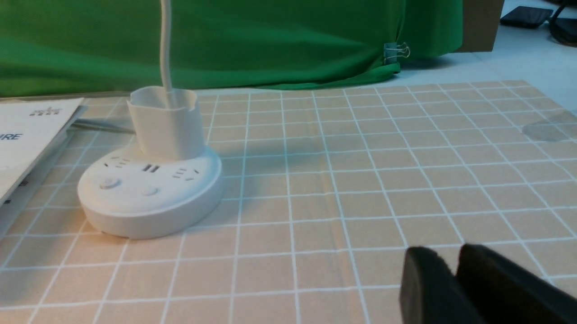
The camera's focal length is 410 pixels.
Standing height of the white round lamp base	3.4cm
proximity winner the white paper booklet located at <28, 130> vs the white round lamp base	the white round lamp base
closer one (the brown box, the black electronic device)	the brown box
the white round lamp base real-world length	13.0cm
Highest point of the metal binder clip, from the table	5.3cm
